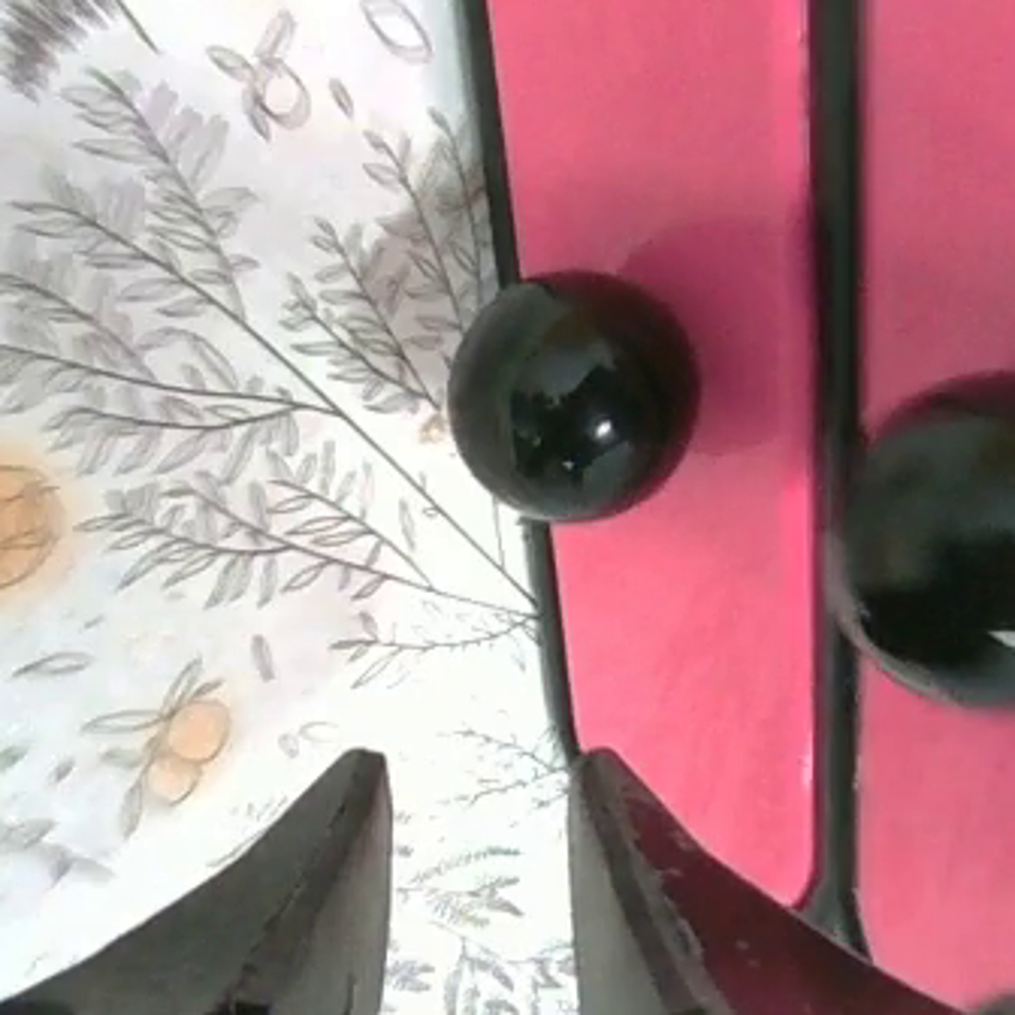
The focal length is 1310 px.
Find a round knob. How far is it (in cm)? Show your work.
Position in the image: (575, 391)
Edges: (572, 273), (572, 521)
Size in the image = 521 - 273 = 248 px
True size: about 2.9 cm
Depth = focal length * true size / size in the image = 1310 * 2.9 / 248 = 15.3 cm
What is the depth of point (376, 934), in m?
0.123
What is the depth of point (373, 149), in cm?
16.9
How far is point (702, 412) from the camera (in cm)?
15.7
